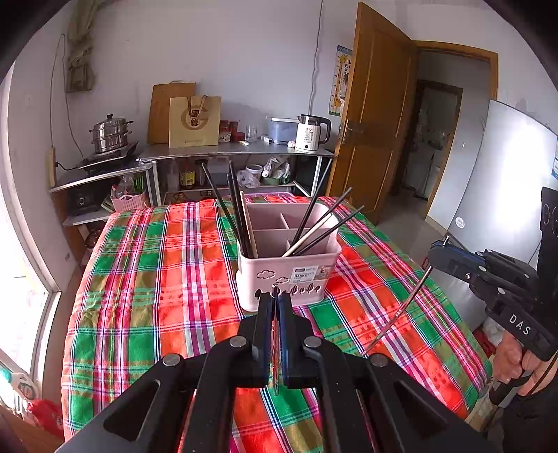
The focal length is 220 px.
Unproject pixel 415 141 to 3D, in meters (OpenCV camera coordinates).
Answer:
(2.272, -1.675, 2.656)

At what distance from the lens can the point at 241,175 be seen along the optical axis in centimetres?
149.6

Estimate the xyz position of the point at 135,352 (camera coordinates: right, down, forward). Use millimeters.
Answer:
(-202, 155, 229)

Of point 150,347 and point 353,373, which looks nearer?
point 353,373

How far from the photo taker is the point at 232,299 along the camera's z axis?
1.119ft

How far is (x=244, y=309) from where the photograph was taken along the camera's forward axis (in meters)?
0.33

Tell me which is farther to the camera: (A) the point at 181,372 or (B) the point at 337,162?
(B) the point at 337,162

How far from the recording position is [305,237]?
0.914 ft

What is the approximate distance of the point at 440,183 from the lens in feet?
7.02

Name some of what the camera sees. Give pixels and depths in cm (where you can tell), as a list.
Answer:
- thin metal chopstick [275,351]
- pink divided utensil basket [251,279]: 29.3 cm
- wooden door [377,115]: 123.4 cm
- plaid-covered table [157,279]: 34.8 cm

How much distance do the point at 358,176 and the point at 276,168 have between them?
0.64 m

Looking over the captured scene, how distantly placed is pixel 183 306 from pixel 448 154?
3.11m

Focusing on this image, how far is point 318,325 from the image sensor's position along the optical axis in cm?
32.0

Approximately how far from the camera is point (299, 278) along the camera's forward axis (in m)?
0.31

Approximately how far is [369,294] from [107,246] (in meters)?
0.58

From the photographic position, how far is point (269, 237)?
12.16 inches

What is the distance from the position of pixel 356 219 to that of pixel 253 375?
62.2 centimetres

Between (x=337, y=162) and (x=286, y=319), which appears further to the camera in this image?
(x=337, y=162)
